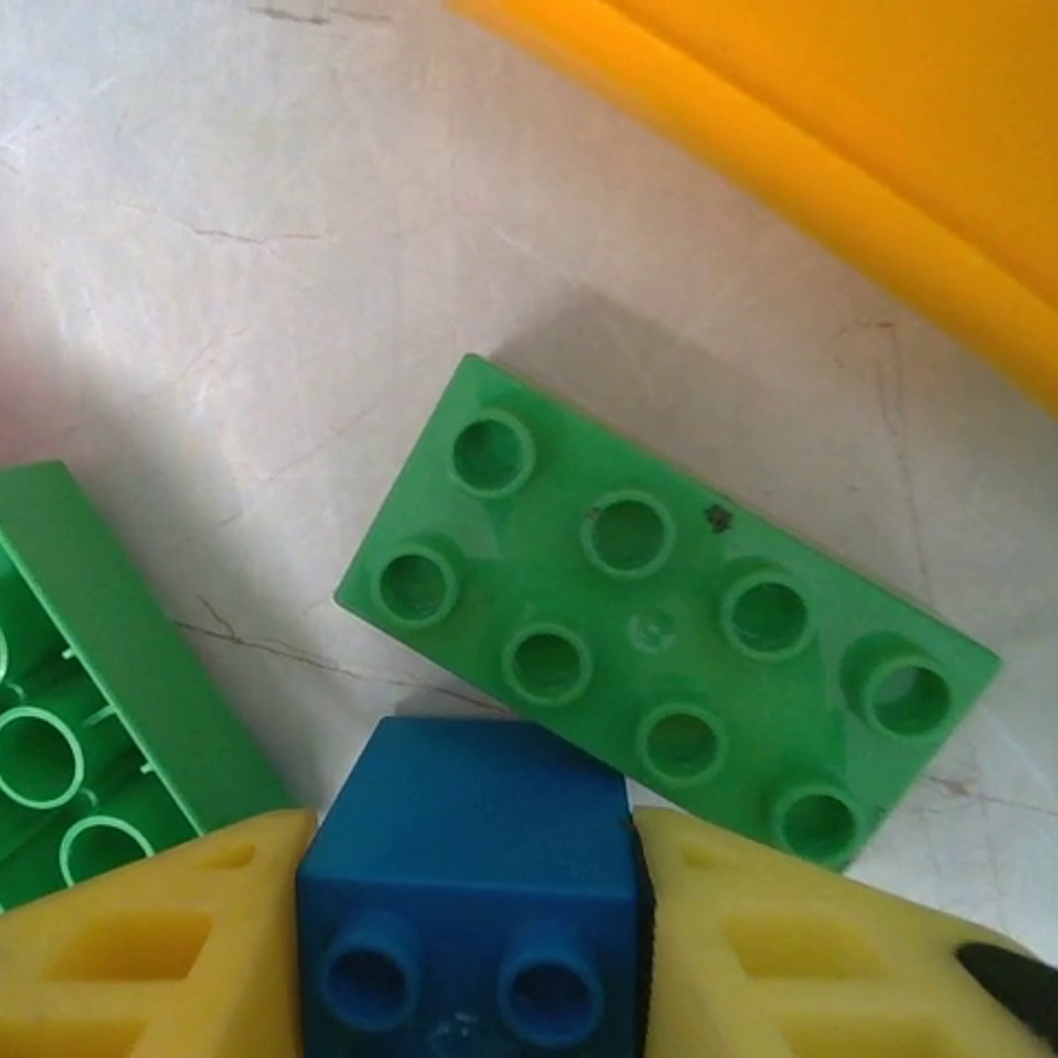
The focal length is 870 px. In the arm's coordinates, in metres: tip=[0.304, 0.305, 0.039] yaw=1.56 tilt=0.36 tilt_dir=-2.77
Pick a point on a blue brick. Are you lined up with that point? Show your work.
Blue brick: pixel (474, 871)
Going straight down, the gripper lands at: (466, 858)
Error right in the image ≈ 0.003 m
Error up in the image ≈ 0.008 m
Image right, in the arm's axes = (cos(yaw), sin(yaw)) = (cos(1.56), sin(1.56)) = (0.011, 1.000)
Image up, in the arm's axes = (-sin(yaw), cos(yaw)) = (-1.000, 0.011)
Move = error right * image right + error up * image up = 0.003 * (0.011, 1.000) + 0.008 * (-1.000, 0.011) = (-0.008, 0.003) m
Goal = tip + move = (0.304, 0.305) + (-0.008, 0.003) = (0.296, 0.308) m
Distance to move = sqrt((-0.008)^2 + 0.003^2) = 0.009 m
Lined up (within 0.02 m)? 0.009 < 0.02, so yes
